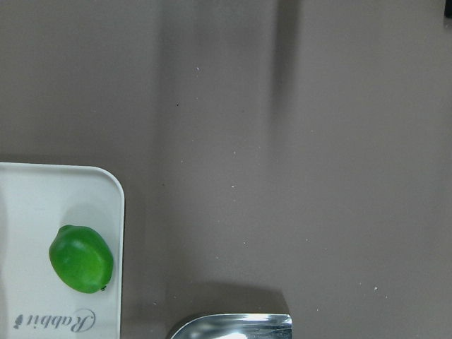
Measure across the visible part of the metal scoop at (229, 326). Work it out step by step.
Physical size ≈ 12.3 cm
Edge pixels: (181, 326), (292, 326)
Size in the image = 292 - 181 = 111 px
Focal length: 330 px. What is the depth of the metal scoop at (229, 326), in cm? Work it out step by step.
Depth = focal length * physical size / size in the image = 330 * 12.3 / 111 = 36.6 cm
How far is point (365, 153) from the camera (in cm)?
35.5
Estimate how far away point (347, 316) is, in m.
0.372
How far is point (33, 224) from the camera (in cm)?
34.5
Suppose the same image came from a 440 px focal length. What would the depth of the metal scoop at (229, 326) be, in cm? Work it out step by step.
Depth = focal length * physical size / size in the image = 440 * 12.3 / 111 = 48.8 cm
